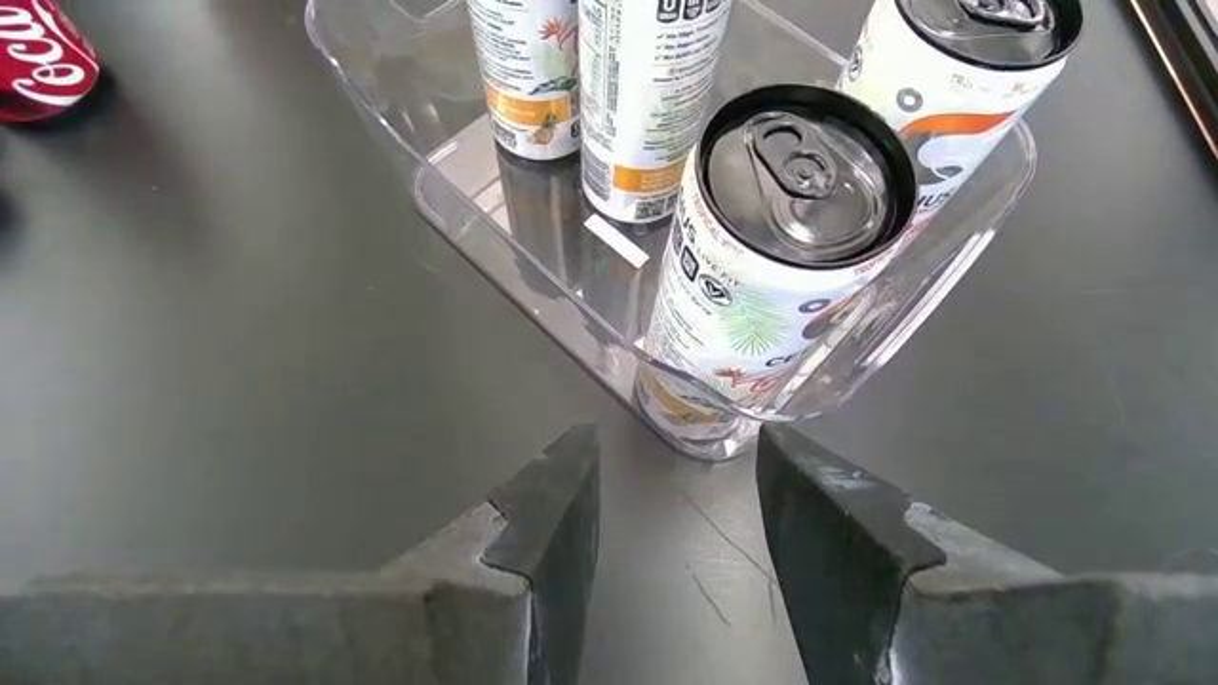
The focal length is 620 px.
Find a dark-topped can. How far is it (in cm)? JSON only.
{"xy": [796, 183], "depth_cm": 15.0}
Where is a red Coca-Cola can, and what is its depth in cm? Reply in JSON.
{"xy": [48, 58], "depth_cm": 32.7}
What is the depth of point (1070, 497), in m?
0.284
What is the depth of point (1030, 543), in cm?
27.5
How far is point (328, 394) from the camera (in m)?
0.291
